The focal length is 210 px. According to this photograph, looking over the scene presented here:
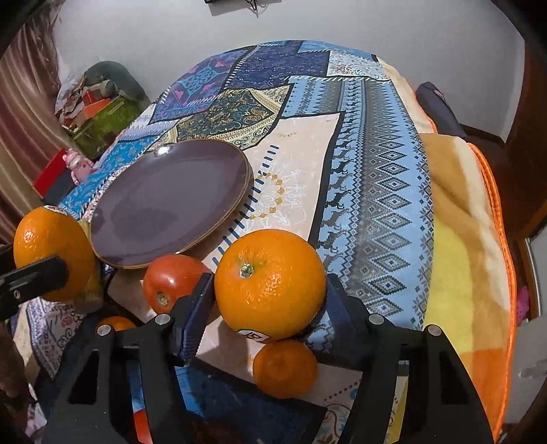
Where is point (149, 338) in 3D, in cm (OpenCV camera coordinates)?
(-4.3, 4.1, 6.1)

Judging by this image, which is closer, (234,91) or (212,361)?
(212,361)

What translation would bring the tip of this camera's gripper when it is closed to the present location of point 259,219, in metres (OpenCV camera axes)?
(-0.007, -0.042, 0.045)

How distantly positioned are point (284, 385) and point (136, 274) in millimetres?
152

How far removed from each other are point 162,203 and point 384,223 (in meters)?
0.212

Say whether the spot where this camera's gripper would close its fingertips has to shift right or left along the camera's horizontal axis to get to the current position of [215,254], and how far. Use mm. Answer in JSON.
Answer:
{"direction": "left", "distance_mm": 42}

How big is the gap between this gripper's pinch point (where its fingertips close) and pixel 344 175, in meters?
0.101

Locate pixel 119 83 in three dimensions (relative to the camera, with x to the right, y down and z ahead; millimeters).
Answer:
(-1082, -1048, 990)

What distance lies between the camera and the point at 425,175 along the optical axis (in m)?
0.123

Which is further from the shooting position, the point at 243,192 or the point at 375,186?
the point at 243,192

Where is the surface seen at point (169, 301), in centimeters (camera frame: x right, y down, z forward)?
(-5.8, 4.4, 11.0)

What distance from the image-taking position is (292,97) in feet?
0.970

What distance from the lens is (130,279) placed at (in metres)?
0.160

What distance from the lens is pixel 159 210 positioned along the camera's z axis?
0.673 feet

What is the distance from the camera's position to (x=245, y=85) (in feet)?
1.156

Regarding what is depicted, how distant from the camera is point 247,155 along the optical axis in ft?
0.771

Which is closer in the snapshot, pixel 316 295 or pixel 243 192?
pixel 316 295

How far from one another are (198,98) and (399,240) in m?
0.471

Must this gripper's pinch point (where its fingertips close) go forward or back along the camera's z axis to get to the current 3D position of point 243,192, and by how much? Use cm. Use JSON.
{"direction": "forward", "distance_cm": 5.4}

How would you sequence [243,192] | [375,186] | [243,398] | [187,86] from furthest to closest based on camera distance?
[187,86]
[243,192]
[375,186]
[243,398]

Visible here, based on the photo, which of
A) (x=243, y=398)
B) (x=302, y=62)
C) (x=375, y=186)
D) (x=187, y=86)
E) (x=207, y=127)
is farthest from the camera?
(x=187, y=86)

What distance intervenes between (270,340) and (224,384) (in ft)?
0.157

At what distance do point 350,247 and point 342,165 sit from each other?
71 mm

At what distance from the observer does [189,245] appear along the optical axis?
153 millimetres

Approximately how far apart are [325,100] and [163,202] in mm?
270

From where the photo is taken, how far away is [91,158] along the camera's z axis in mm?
1193

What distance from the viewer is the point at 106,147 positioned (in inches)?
44.19
